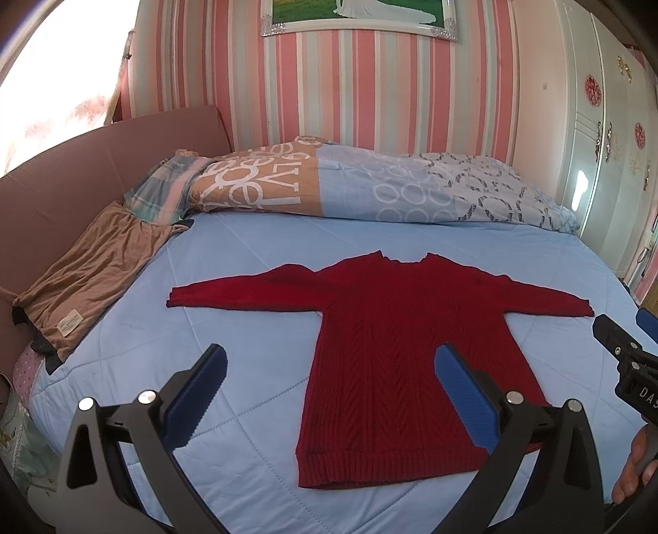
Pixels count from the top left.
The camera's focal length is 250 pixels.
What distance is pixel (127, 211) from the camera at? Around 804 millimeters.
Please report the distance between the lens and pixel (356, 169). Around 901 millimeters.
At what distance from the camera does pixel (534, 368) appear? Around 359 millimeters.
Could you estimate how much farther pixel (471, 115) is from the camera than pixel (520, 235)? Around 565 millimeters.
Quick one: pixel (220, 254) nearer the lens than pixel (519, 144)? Yes.
